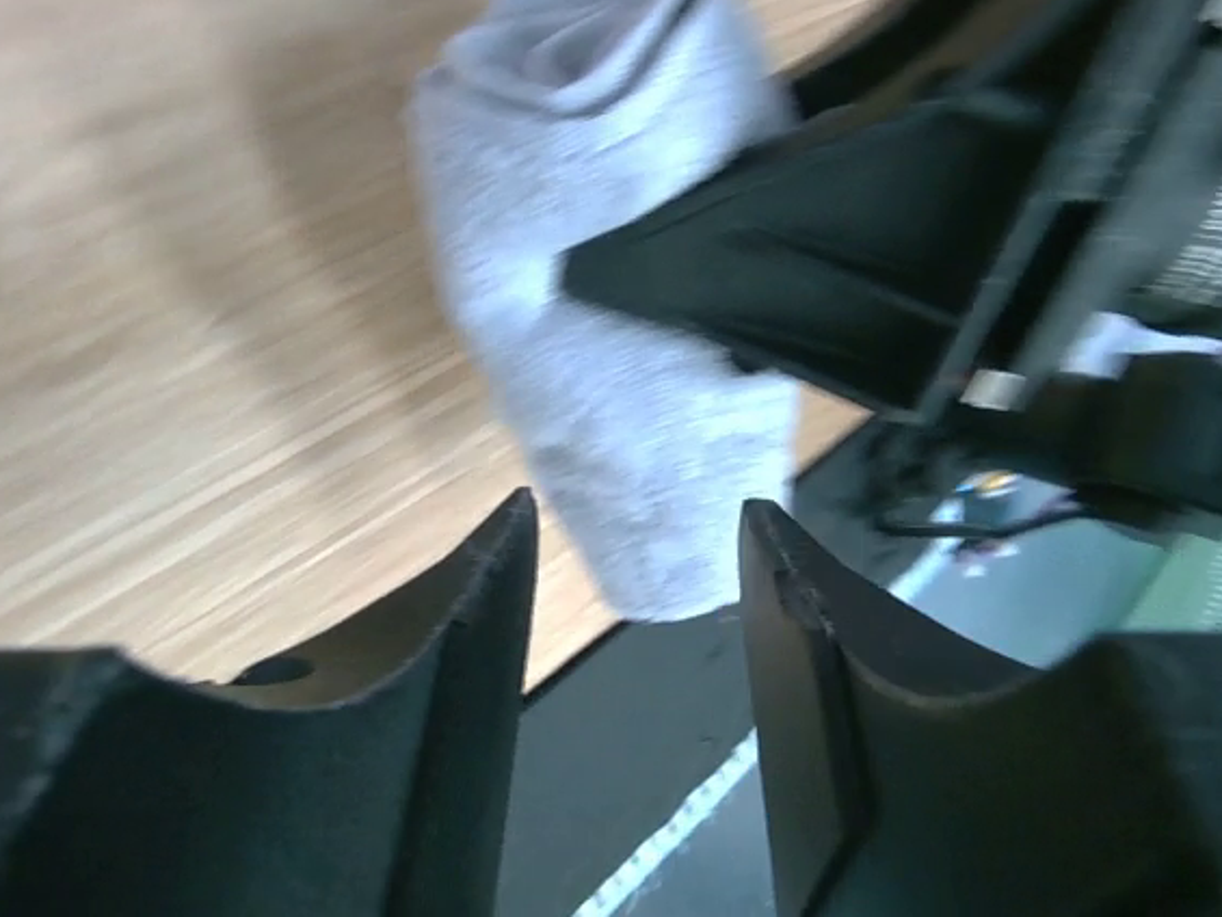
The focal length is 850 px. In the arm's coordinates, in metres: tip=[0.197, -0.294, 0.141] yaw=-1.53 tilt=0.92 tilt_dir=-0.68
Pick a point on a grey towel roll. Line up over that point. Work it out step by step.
Grey towel roll: at (598, 357)
Where the gripper would land: (347, 385)
Offset right in the image ≈ 0.019 m
Offset up in the image ≈ 0.018 m
Image right, in the arm's axes = (cos(yaw), sin(yaw)) = (cos(-1.53), sin(-1.53)) = (0.041, -0.999)
Image up, in the arm's axes = (-sin(yaw), cos(yaw)) = (0.999, 0.041)
Move = offset right × image right + offset up × image up = 0.019 × (0.041, -0.999) + 0.018 × (0.999, 0.041) = (0.019, -0.018) m
Goal = tip + move = (0.197, -0.294) + (0.019, -0.018) = (0.216, -0.312) m
Length of the move = √(0.019² + (-0.018)²) = 0.026 m
Lined up to begin with (within 0.02 m)? 0.026 ≥ 0.02, so no
